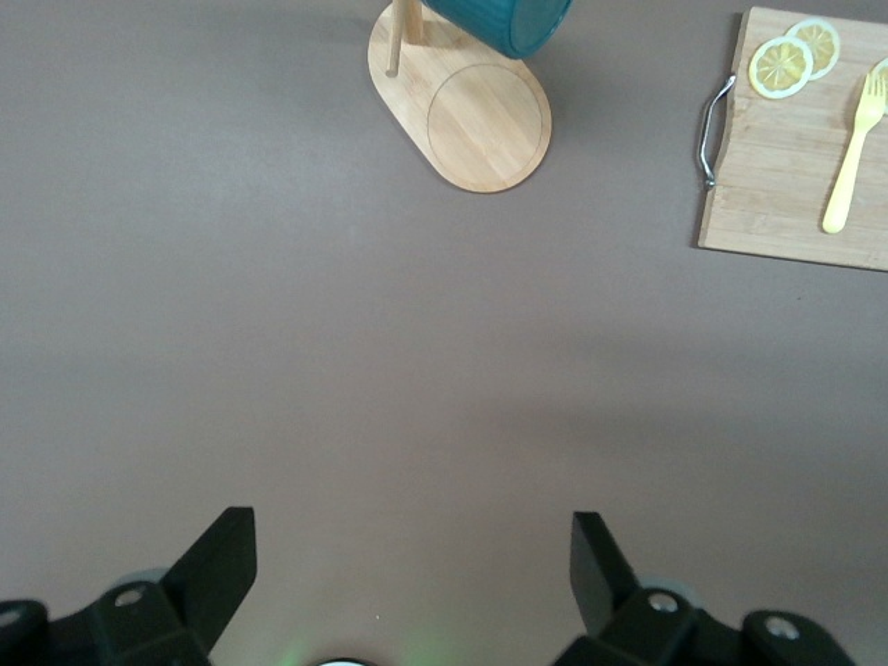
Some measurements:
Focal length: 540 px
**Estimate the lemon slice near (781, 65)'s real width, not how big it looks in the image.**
About 0.061 metres

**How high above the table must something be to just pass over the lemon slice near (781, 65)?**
About 0.024 metres

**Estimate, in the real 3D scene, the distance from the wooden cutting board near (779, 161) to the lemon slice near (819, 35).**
About 0.122 metres

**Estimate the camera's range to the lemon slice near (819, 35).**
About 0.533 metres

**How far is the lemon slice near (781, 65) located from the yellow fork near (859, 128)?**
About 0.104 metres

